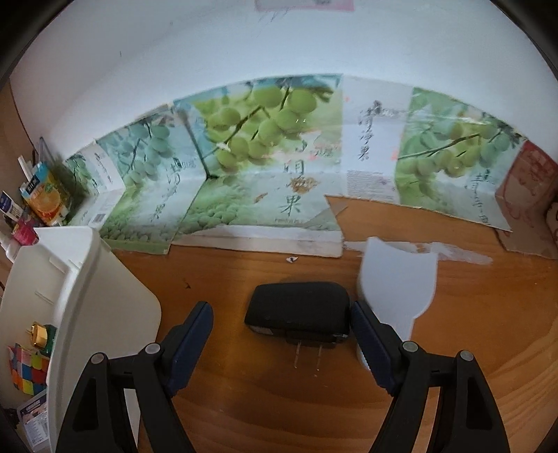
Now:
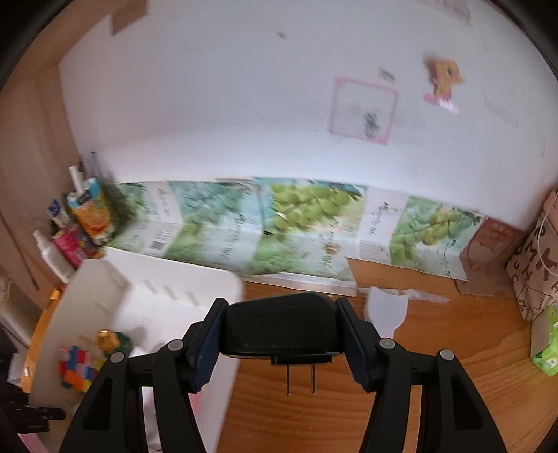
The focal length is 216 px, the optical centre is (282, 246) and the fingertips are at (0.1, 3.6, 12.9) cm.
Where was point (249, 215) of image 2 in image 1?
[184, 157]
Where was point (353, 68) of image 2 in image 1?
out of view
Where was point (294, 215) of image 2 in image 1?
[240, 142]
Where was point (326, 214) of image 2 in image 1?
[285, 132]
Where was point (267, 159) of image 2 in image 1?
[183, 72]
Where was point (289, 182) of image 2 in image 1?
[219, 94]
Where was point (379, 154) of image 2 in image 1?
[345, 25]
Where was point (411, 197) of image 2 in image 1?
[416, 90]
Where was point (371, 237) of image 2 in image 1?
[364, 163]
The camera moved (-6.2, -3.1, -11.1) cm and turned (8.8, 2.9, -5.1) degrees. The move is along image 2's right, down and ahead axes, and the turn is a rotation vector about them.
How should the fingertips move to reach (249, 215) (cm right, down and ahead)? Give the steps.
In image 1: (184, 157)
Lens distortion: too large to triangulate
Depth ≈ 33.3 cm
Right of the camera = (x - centre x) · depth / focal length = (249 - 282) · 33.3 / 216 = -5.1 cm
Down from the camera = (y - centre y) · depth / focal length = (215 - 246) · 33.3 / 216 = -4.8 cm
Offset = (right, down, depth) - fingertips = (-5.1, -4.8, 33.3) - (0.1, 3.6, 12.9) = (-5.2, -8.4, 20.4) cm
Between the fingers? no
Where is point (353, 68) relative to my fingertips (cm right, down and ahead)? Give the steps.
In image 1: out of view, so can't triangulate
Depth ≈ 15.9 cm
Right of the camera ≈ 7.5 cm
Down from the camera ≈ -18.6 cm
Offset = (right, down, depth) - fingertips = (7.5, -18.6, 15.9) - (0.1, 3.6, 12.9) = (7.4, -22.2, 3.0) cm
Between the fingers? no
